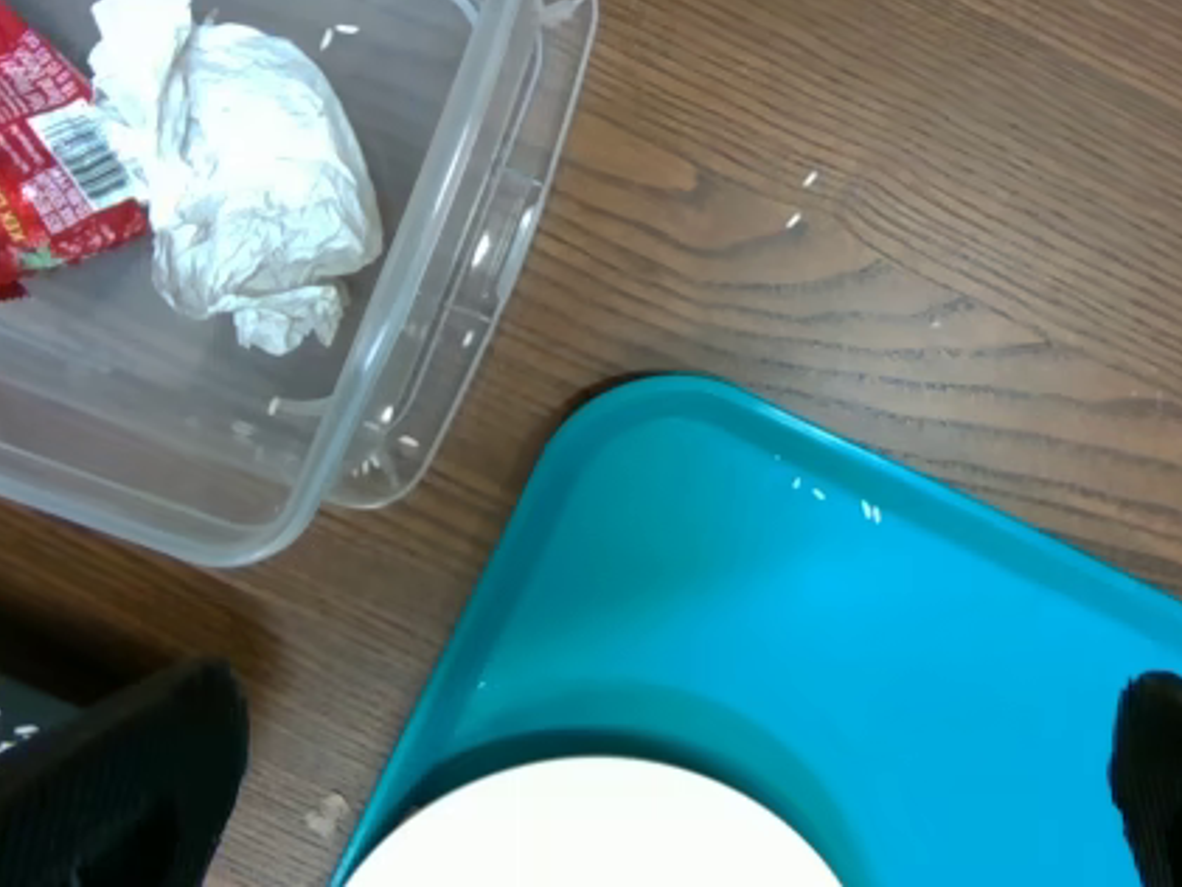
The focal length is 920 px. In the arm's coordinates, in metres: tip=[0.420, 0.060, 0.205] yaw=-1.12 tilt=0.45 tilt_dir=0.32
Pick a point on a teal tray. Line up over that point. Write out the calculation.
Teal tray: at (765, 616)
Where the gripper would land: (639, 478)
Error right in the image ~ 0.042 m
Error up in the image ~ -0.046 m
Image right, in the arm's axes = (cos(yaw), sin(yaw)) = (cos(-1.12), sin(-1.12)) = (0.436, -0.900)
Image up, in the arm's axes = (-sin(yaw), cos(yaw)) = (0.900, 0.436)
Move = error right * image right + error up * image up = 0.042 * (0.436, -0.900) + (-0.046) * (0.900, 0.436) = (-0.023, -0.058) m
Target = tip + move = (0.420, 0.060) + (-0.023, -0.058) = (0.397, 0.002) m
Length of the move = sqrt((-0.023)**2 + (-0.058)**2) = 0.062 m
Lined up already (within 0.02 m)? 0.062 >= 0.02, so no
